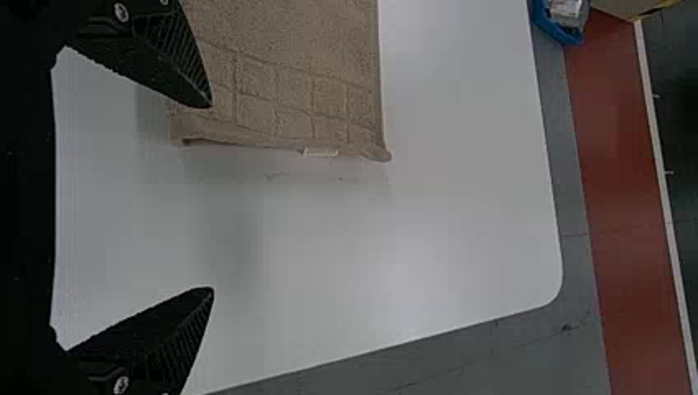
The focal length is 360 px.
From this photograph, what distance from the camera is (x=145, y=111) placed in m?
0.228

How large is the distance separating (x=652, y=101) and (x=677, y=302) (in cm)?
130.0

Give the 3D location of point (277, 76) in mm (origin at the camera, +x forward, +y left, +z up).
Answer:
(270, 58, 90)

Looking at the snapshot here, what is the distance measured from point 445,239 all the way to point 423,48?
18.4 centimetres

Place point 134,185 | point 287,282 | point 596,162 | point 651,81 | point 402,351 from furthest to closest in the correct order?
point 651,81 > point 596,162 > point 402,351 > point 287,282 > point 134,185

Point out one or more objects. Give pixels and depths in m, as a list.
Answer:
- towel (288, 81): 0.274 m

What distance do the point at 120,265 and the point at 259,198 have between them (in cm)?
9.3

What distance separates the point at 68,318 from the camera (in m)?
0.198

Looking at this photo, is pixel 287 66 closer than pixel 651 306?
Yes

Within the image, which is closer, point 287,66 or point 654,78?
point 287,66

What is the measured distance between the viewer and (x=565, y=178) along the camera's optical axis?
1788 mm

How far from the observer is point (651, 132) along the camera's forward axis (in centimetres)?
228.8

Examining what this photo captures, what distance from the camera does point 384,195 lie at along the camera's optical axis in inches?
11.97

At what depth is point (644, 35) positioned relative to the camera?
2.432 m

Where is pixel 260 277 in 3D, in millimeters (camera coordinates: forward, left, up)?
(249, 65, -57)

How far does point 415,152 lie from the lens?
32.5cm

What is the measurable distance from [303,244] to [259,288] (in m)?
0.044

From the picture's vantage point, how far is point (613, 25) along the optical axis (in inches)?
87.68
